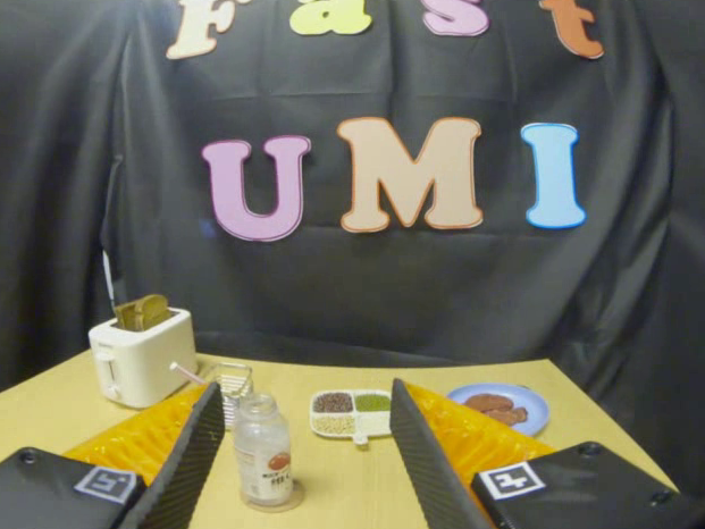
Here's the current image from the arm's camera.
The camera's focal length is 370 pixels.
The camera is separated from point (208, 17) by 86.3 cm.
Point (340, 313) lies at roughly 92.2 cm from the camera.
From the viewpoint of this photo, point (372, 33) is 81.4 cm away.
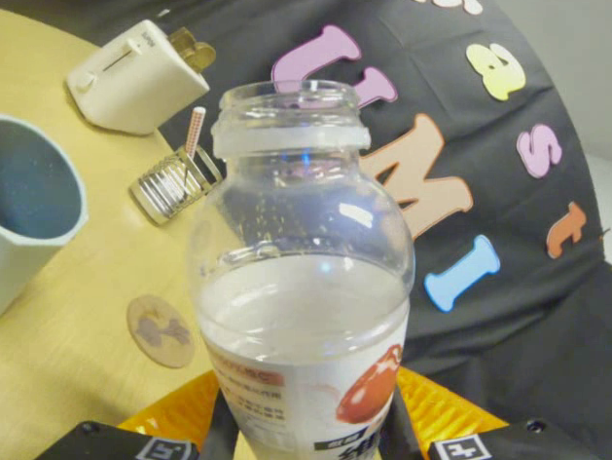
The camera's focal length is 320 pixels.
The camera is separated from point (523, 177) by 91.1 cm.
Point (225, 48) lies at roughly 73.0 cm from the camera.
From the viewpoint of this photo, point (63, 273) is 18.7 cm away.
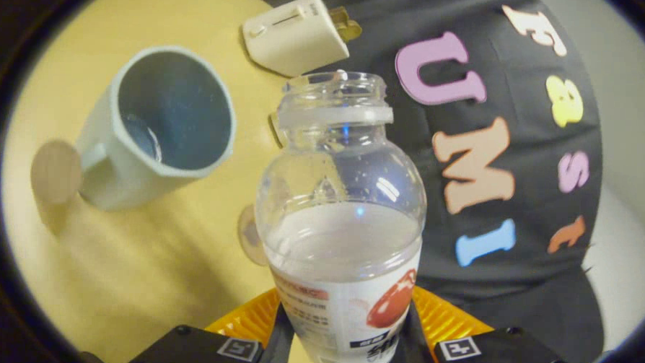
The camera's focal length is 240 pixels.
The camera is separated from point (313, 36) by 31.8 cm.
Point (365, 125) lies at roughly 7.6 cm from the camera.
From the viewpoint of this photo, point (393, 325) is 8.5 cm away.
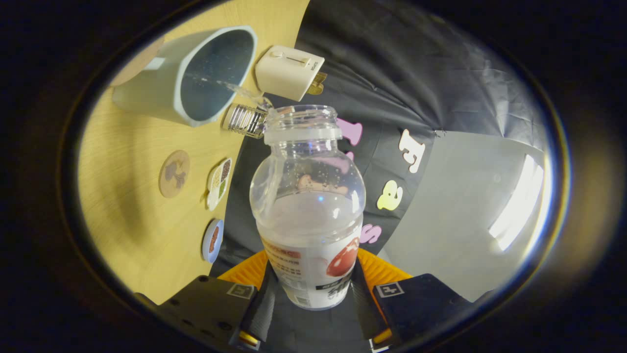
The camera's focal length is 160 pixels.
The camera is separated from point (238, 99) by 30.6 cm.
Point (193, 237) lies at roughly 27.9 cm from the camera.
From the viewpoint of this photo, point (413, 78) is 56.8 cm away.
